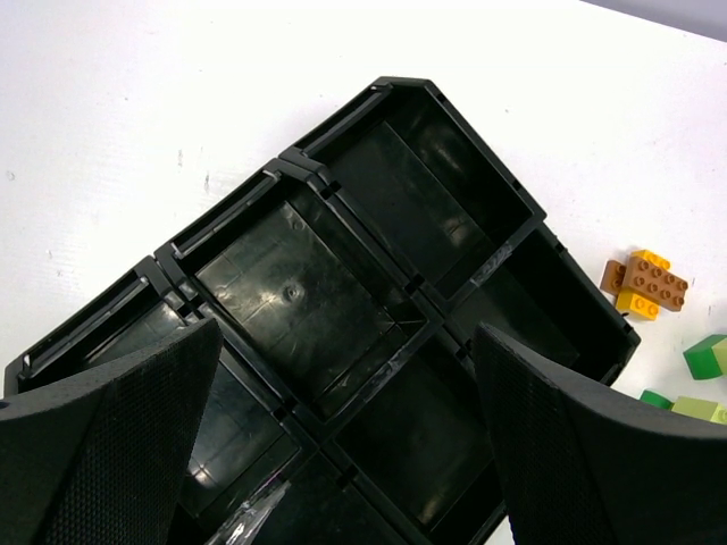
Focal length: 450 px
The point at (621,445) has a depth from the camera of 6.4 cm.
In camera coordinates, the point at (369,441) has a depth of 38.0 cm.
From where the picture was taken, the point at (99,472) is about 8.3 cm away.
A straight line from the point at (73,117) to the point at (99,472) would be 36.3 cm long.
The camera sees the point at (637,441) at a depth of 6.0 cm.
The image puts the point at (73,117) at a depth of 35.2 cm.
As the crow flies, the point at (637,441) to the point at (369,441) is 34.2 cm.
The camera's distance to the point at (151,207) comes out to 35.9 cm.
